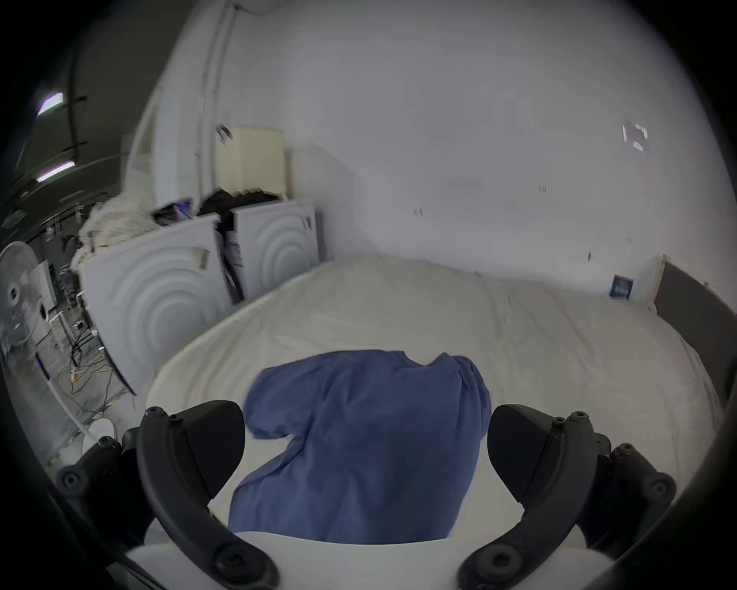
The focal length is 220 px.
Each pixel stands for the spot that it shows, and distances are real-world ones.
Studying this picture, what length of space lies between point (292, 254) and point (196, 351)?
75.5 centimetres

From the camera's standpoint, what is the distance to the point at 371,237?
1275 mm

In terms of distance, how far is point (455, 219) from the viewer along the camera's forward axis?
102.0 centimetres

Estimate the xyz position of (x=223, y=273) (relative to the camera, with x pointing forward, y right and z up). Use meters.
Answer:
(0.772, -0.597, 0.094)

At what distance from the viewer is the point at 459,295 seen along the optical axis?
0.730 m

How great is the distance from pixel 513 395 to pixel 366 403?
0.932 feet

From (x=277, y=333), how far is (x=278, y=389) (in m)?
0.199

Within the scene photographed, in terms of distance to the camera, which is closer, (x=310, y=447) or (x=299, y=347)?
(x=310, y=447)

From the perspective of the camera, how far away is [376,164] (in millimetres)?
1078

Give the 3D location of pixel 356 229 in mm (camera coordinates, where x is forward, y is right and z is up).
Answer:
(1296, -76, 408)

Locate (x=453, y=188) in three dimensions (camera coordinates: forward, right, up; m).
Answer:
(0.960, 0.427, 0.543)

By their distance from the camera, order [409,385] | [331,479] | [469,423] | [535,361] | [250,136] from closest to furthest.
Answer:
[331,479], [469,423], [409,385], [535,361], [250,136]

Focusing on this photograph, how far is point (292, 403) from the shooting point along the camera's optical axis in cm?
34.2

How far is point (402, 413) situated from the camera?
1.030ft

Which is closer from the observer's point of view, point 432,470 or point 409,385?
point 432,470

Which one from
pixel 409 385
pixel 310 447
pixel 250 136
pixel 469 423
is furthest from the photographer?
pixel 250 136

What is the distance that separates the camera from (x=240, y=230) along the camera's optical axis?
2.557 feet

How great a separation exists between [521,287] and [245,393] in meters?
1.022

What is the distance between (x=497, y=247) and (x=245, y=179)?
138.5 centimetres

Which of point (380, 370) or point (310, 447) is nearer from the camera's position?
point (310, 447)

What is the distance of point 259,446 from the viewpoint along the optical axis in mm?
271

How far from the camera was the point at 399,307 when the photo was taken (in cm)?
65.8

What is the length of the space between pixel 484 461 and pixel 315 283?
775 millimetres
